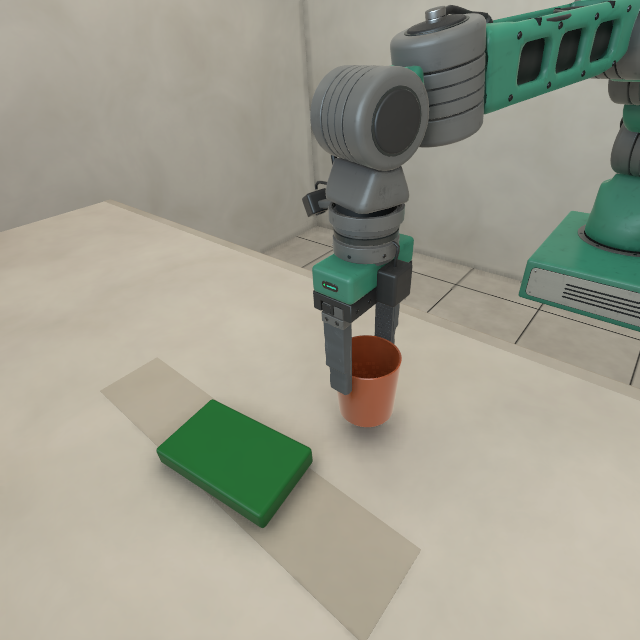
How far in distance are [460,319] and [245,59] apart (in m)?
1.973

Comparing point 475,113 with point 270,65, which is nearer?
point 475,113

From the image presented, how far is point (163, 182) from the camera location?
2230 mm

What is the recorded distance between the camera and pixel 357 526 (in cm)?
42.3

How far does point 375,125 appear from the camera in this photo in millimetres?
285

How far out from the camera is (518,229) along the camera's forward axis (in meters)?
2.323

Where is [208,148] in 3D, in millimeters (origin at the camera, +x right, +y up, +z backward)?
(-666, 1025, -2370)

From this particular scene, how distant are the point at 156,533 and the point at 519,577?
0.371 meters

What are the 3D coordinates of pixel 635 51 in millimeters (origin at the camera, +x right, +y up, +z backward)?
(330, 281, -415)

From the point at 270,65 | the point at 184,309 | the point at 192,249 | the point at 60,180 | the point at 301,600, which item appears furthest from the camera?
the point at 270,65

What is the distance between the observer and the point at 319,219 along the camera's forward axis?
3330 mm

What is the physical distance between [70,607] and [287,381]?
13.76 inches

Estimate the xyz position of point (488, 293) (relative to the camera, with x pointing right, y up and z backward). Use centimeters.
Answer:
(100.5, 15.8, -236.5)

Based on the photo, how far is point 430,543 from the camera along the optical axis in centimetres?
40.6

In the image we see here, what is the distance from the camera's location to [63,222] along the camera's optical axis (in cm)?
126.7

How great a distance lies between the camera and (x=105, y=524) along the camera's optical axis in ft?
1.450

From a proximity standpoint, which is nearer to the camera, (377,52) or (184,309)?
(184,309)

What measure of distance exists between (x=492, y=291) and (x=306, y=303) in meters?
1.916

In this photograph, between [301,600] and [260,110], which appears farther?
[260,110]

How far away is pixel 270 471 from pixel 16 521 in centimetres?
29.4

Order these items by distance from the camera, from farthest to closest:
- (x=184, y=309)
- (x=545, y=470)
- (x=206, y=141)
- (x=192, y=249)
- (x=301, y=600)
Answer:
1. (x=206, y=141)
2. (x=192, y=249)
3. (x=184, y=309)
4. (x=545, y=470)
5. (x=301, y=600)

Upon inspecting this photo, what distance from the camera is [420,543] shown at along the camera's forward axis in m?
0.406

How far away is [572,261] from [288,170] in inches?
99.80
